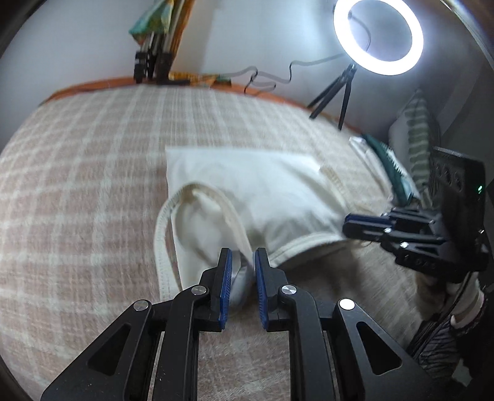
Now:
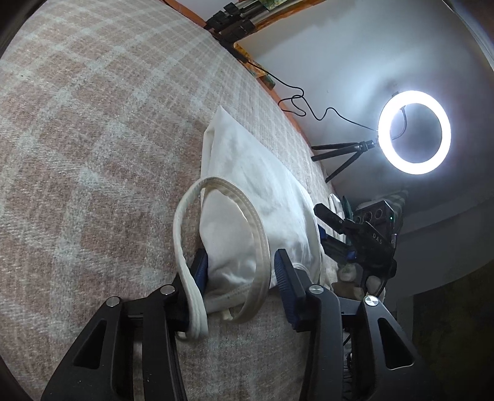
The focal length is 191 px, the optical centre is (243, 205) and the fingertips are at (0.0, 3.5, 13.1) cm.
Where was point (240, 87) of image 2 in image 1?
[192, 110]
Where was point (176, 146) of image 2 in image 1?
[147, 201]
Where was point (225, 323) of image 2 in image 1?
[246, 323]
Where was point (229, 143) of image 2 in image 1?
[178, 174]
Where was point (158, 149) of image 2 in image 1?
[134, 213]
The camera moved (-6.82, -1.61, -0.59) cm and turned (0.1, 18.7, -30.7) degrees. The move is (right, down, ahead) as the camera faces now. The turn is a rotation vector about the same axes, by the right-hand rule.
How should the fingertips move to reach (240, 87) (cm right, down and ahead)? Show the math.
Match in image 1: (192, 110)
Lens distortion: significant, but it mostly cancels in the depth
With the camera's turn undone = (192, 110) rotated by (-0.1, -18.7, 30.7) degrees = (186, 70)
Disparity in x = 186 - 240 = -54 px
Pixels from centre = 186 - 243 = -57 px
Depth = (focal length * move right - pixels from centre * move ahead) / disparity = (191 * (-6.82) - (-57) * (-0.59)) / (-54) = (-1302.62 - 33.63) / (-54) = -1336.25 / (-54) = 24.7 cm
Right of the camera ~ -0.4 cm
Down from the camera ~ -17.6 cm
Offset = (right, down, depth) - fingertips = (-0.4, -17.6, 24.7) - (0.0, 3.5, 13.1) = (-0.4, -21.1, 11.6) cm
Is that point where the fingertips would close? no
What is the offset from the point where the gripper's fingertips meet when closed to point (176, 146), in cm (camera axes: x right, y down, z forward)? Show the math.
Match in image 1: (147, 201)
Lens distortion: small
With the camera's turn undone = (147, 201) rotated by (-0.1, -18.7, 30.7) degrees = (75, 120)
Disparity in x = 75 - 176 = -101 px
Pixels from centre = 75 - 243 = -168 px
Depth = (focal length * move right - pixels from centre * move ahead) / disparity = (191 * (-6.82) - (-168) * (-0.59)) / (-101) = (-1302.62 - 99.12) / (-101) = -1401.74 / (-101) = 13.9 cm
Right of the camera ~ -5.3 cm
Down from the camera ~ -4.6 cm
Offset = (right, down, depth) - fingertips = (-5.3, -4.6, 13.9) - (0.0, 3.5, 13.1) = (-5.3, -8.1, 0.8) cm
Is that point where the fingertips would close? no
